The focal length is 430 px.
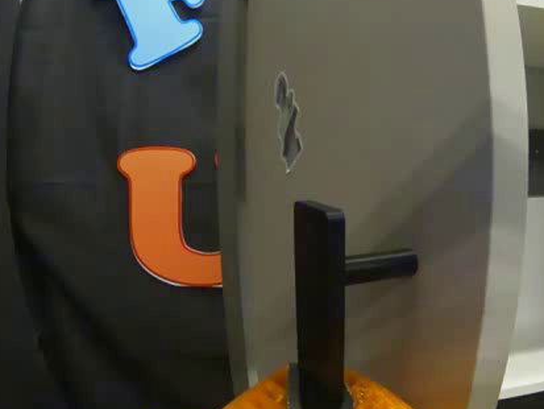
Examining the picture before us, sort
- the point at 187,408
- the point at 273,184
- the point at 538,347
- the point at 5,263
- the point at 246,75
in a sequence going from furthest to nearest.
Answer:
the point at 187,408
the point at 5,263
the point at 538,347
the point at 246,75
the point at 273,184

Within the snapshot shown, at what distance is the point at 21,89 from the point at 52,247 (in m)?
0.374

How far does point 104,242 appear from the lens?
2.578 feet

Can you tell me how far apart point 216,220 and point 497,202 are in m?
0.706

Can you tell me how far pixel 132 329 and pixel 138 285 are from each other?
11.2 cm

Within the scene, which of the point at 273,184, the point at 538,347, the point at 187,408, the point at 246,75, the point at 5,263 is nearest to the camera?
the point at 273,184

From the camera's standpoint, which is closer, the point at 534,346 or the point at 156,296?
the point at 534,346

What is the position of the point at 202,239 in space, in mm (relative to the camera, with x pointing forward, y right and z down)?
(786, -132, 75)

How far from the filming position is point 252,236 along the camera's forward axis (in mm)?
300

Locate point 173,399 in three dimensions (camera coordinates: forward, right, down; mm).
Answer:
(832, -231, 488)

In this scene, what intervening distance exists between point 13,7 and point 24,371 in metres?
0.843

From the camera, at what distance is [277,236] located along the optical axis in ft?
0.829

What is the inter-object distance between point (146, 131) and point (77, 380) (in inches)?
25.47

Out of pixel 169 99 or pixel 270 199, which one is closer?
pixel 270 199

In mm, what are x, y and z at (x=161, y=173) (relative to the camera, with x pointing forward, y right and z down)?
(775, -210, -64)

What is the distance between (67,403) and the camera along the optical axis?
2.608ft

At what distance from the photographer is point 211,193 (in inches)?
30.64

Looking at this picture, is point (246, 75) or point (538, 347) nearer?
point (246, 75)

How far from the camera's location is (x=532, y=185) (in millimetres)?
564

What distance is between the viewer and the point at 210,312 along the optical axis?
80.2 cm

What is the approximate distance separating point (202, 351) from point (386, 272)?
77.5cm

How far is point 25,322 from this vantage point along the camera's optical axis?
2.393 feet

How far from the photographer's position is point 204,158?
0.776 meters
